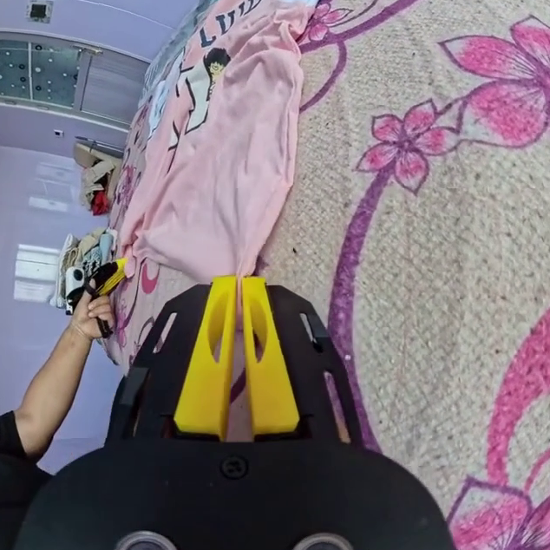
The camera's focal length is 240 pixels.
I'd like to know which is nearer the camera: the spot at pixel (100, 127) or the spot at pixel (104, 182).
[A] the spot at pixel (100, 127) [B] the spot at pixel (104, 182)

[A] the spot at pixel (100, 127)

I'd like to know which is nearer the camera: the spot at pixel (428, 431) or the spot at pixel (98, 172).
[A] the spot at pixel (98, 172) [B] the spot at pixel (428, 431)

[B] the spot at pixel (428, 431)

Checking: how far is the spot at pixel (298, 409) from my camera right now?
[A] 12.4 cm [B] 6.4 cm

[B] 6.4 cm

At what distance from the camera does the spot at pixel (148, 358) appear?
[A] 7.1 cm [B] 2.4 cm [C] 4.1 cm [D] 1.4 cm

[A] 7.1 cm

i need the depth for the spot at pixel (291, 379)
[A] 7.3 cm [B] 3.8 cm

[A] 7.3 cm

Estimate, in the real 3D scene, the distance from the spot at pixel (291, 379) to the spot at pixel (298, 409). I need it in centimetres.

1.0 cm.

